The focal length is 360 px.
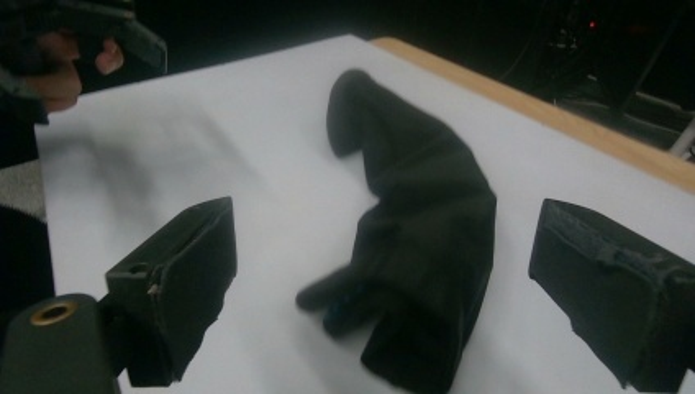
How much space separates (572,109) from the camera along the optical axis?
170.7 cm

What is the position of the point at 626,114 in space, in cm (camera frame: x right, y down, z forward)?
(130.9, -38.5, 165.3)

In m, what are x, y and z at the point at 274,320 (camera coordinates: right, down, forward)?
(-0.049, 0.083, 0.239)

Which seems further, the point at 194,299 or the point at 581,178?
the point at 581,178

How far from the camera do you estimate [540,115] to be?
0.49m

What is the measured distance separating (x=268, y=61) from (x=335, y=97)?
0.26m

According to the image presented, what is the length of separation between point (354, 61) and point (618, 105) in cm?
149.2

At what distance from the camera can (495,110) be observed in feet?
1.49

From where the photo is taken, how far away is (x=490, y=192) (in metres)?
0.26

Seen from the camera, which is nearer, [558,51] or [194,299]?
[194,299]

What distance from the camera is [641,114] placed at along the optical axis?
1656 millimetres

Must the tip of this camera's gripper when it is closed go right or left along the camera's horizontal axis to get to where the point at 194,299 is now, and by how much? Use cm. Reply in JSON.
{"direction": "left", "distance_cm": 4.0}

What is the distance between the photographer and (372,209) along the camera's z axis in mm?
286

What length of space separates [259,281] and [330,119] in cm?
18.7

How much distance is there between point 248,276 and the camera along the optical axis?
0.27 meters

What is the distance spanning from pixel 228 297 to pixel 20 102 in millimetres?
169

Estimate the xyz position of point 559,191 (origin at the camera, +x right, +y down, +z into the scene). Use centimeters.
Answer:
(20.2, -0.5, 33.6)

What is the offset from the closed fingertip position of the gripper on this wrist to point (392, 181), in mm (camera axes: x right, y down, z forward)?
(29, -19, 188)

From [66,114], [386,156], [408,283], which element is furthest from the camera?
[66,114]

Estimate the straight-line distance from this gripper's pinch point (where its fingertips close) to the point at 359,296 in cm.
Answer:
10.2

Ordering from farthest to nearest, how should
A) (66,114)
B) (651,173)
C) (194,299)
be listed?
(66,114), (651,173), (194,299)

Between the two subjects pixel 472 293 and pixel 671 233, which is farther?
pixel 671 233

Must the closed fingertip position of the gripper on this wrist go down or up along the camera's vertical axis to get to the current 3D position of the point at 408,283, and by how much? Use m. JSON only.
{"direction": "down", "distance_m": 0.035}

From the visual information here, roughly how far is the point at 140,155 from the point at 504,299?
0.38 m

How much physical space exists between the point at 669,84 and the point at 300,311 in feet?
6.97

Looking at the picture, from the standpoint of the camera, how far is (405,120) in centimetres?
32.9

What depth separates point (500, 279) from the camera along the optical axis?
26.2 centimetres
